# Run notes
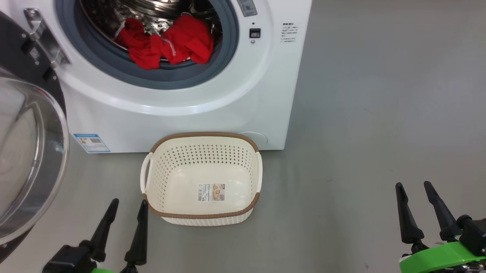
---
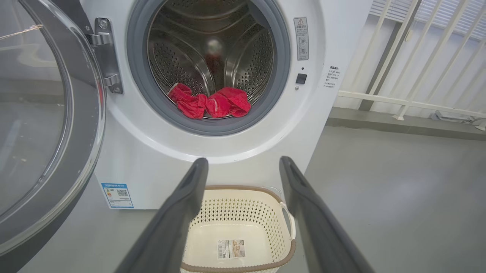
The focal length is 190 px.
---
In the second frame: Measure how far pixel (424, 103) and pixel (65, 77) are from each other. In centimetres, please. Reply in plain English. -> It comes to 211.5cm.
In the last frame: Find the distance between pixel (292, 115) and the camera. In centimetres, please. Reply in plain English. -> Somewhere near 47.3cm.
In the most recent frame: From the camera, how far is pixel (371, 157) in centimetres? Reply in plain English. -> 105.4cm, roughly.
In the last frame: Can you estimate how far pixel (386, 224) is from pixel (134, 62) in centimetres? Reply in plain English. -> Best guess: 95.0cm.
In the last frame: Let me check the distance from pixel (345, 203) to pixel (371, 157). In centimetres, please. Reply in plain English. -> 48.0cm or so.
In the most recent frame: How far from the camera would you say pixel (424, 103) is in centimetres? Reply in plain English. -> Its depth is about 144.2cm.
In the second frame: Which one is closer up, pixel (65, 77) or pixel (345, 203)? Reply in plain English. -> Pixel (65, 77), it seems.
